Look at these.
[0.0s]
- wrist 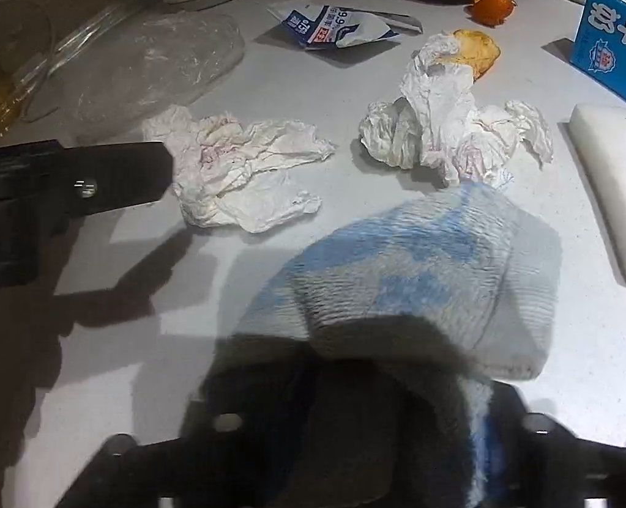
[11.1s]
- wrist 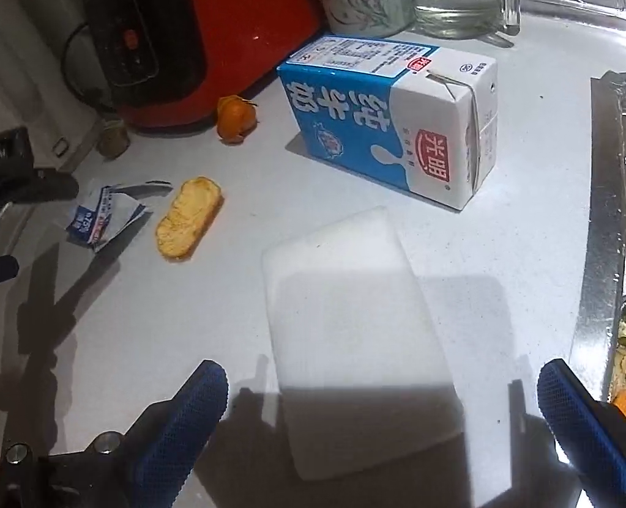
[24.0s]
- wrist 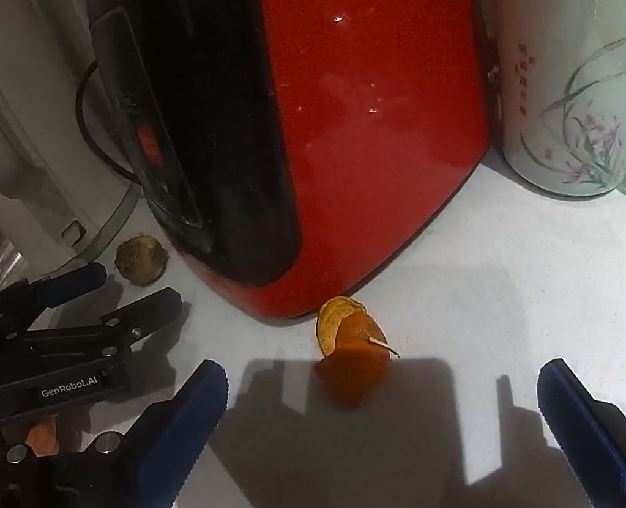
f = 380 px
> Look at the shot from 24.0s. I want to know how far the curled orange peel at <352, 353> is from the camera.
13.6 cm
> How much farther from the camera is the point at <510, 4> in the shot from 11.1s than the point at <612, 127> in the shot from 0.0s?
8.1 cm
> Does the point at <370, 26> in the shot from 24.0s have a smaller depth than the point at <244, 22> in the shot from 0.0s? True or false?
true
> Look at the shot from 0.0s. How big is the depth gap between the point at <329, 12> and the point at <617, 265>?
12.7 cm
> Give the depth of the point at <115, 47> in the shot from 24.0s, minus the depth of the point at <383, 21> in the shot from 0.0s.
-10.6 cm
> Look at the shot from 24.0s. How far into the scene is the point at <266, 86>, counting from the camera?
11.2 cm
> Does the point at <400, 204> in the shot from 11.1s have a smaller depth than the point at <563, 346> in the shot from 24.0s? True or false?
false
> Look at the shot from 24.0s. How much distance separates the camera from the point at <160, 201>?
17.4 cm
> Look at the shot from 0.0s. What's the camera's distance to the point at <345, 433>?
10.0 cm
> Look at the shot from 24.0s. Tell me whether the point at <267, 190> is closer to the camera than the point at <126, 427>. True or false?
true
